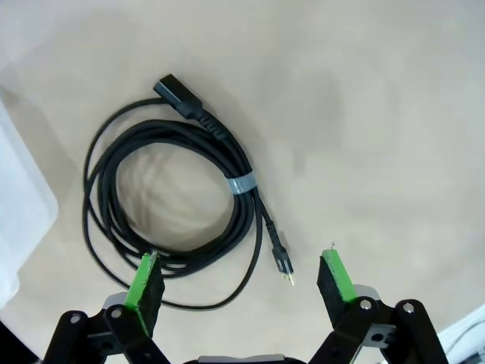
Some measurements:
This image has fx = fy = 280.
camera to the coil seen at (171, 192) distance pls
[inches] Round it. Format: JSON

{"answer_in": 8}

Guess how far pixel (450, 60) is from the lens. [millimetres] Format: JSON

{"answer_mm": 154}

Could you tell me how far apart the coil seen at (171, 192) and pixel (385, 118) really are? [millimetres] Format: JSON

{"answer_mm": 165}

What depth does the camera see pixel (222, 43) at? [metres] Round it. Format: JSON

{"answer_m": 0.17}

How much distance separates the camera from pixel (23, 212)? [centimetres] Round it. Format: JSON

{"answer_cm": 17}

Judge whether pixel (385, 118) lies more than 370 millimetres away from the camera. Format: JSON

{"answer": false}

